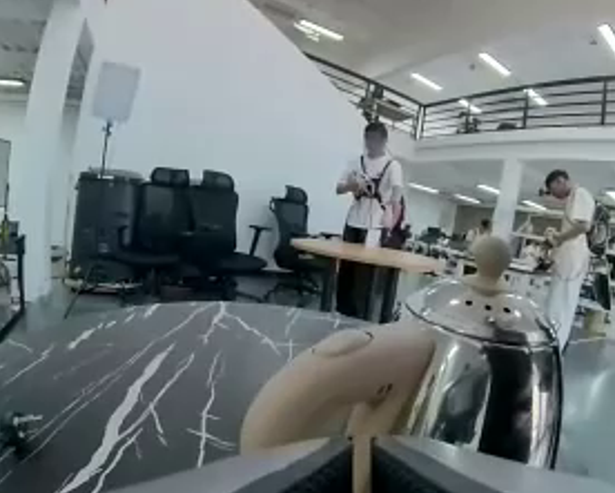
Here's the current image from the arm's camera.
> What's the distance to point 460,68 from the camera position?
675 cm
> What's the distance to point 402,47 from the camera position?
688 cm
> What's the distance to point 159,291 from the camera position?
279 cm
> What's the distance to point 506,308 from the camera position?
16 cm
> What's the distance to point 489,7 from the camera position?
496 cm
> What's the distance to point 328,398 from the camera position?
14 cm
